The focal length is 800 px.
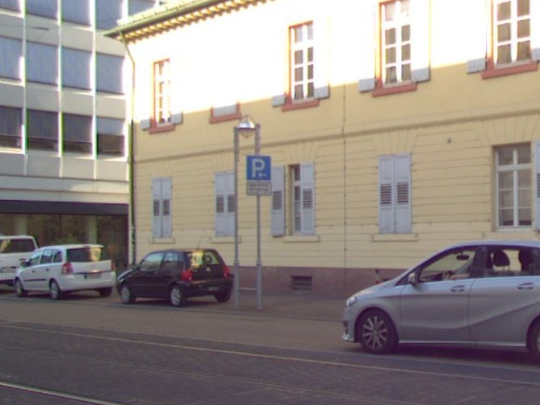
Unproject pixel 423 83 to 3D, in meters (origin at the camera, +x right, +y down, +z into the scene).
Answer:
(3.92, -2.92, 20.06)

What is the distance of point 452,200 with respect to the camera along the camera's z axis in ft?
63.3

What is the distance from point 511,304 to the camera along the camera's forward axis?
9392 millimetres

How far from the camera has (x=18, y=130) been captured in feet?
135

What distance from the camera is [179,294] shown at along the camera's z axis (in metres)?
20.8

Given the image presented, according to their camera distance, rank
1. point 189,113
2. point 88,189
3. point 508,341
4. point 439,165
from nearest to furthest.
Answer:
point 508,341, point 439,165, point 189,113, point 88,189

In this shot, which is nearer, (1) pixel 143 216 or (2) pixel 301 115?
(2) pixel 301 115

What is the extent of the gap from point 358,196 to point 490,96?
4.77 meters

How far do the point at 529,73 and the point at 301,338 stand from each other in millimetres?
8475

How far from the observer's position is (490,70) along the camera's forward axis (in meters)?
18.6

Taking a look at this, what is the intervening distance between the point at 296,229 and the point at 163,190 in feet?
21.3

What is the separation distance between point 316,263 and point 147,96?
998cm

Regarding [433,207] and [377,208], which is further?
[377,208]

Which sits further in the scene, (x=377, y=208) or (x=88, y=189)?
(x=88, y=189)

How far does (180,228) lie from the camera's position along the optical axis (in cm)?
2782

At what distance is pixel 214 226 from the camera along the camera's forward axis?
86.6 ft

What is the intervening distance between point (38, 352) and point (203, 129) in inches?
617

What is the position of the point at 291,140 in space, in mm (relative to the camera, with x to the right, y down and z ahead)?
(680, -1766, 23702)

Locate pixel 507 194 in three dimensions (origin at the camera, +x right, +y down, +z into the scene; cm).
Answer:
(576, -20, 1886)

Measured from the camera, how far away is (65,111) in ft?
139

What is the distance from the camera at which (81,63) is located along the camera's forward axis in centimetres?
4326

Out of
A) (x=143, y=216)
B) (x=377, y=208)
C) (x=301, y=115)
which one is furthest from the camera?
(x=143, y=216)

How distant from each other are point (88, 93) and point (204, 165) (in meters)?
18.4
